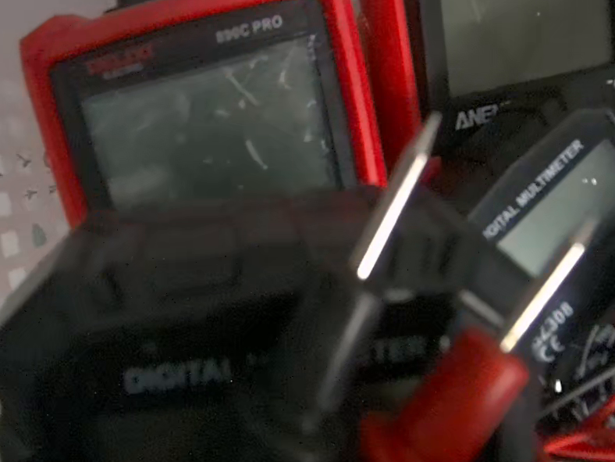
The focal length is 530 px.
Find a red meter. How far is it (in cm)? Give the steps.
Pixel: (203, 95)
Opposite edges: (40, 128), (364, 63)
Size in pixels = √((364 - 40)² + (128 - 63)²) = 330 px
Real size ≈ 7.8 cm
Distance from the camera = focal length × real size / size in pixels = 530 × 7.8 / 330 = 12.5 cm
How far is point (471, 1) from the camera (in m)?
0.153
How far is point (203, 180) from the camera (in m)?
0.128
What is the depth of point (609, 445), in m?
0.128
